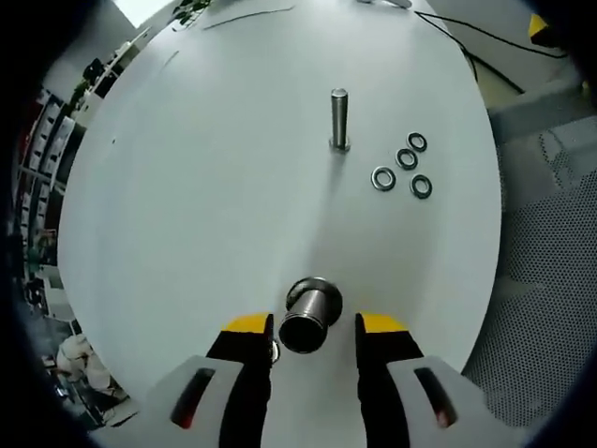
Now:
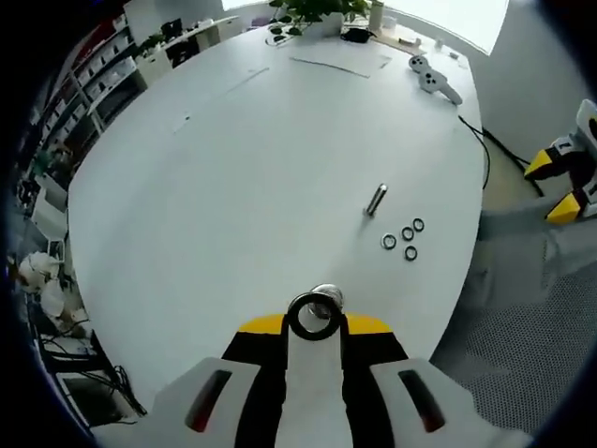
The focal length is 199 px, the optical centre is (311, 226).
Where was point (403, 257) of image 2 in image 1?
[412, 194]
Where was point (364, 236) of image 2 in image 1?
[343, 182]
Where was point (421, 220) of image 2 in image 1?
[419, 135]
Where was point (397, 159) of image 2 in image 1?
[357, 70]
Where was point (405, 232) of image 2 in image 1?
[403, 158]
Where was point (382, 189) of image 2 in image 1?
[340, 97]
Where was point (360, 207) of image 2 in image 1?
[324, 143]
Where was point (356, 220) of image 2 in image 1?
[324, 163]
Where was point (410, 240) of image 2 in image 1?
[415, 167]
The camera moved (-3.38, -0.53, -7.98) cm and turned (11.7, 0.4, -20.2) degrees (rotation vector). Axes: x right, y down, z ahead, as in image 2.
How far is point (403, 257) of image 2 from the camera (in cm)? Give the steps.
In image 1: (412, 194)
Lens distortion: too large to triangulate
Estimated depth ≈ 21.9 cm
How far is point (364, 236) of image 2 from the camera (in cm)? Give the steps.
In image 1: (343, 182)
Lens distortion: small
With the camera's turn undone = (343, 182) rotated by (-11.7, -0.4, 20.2) degrees = (347, 236)
Disparity in x = 347 - 364 = -17 px
Pixels from centre = 347 - 311 = 36 px
Depth = (focal length * move right - pixels from centre * move ahead) / disparity = (199 * (-3.38) - 36 * (-7.98)) / (-17) = (-672.62 - (-287.28)) / (-17) = -385.34 / (-17) = 22.7 cm
